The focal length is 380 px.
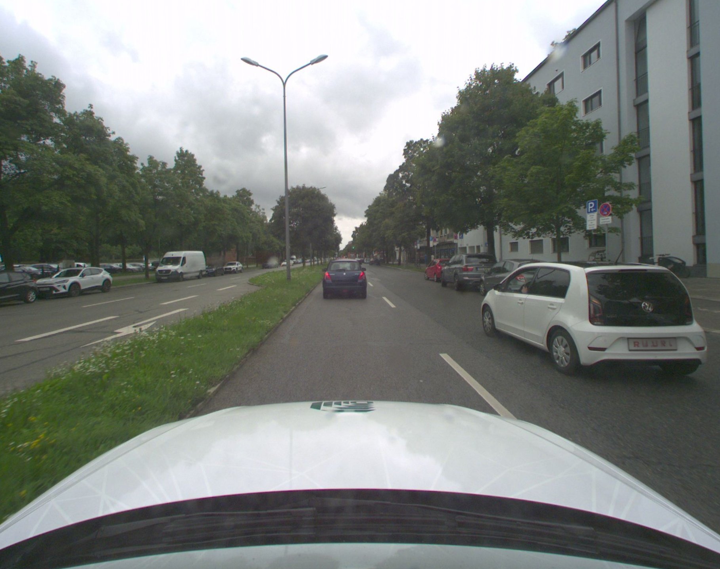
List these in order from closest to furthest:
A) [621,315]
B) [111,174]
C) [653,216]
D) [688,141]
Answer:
[621,315] → [688,141] → [653,216] → [111,174]

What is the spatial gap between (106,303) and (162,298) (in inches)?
81.7

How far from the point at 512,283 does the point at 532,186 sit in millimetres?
10860

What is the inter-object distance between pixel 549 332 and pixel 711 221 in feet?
58.3

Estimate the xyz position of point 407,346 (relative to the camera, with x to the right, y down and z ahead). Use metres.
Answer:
(0.78, 1.03, 6.79)

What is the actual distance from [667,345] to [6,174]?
26.5 metres

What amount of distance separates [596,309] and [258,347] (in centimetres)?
483

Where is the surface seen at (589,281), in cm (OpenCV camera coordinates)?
(276, -6, 487)

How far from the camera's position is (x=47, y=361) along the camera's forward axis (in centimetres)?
557

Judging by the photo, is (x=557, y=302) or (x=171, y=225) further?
(x=171, y=225)

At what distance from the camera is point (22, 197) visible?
16.4 m

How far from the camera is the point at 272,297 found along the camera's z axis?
36.6ft

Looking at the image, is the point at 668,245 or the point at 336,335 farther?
the point at 668,245

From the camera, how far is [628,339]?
451 centimetres

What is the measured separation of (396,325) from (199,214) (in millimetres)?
34905

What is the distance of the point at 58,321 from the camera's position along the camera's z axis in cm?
1008

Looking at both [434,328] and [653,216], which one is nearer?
[434,328]

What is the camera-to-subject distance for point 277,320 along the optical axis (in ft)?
28.0

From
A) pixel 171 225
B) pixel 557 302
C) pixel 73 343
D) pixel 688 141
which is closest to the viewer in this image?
pixel 557 302

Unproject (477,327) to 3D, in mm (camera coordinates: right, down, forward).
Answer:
(2500, 887, 8629)

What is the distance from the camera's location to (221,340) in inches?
227

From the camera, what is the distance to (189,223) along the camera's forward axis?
3688cm

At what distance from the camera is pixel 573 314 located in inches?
197
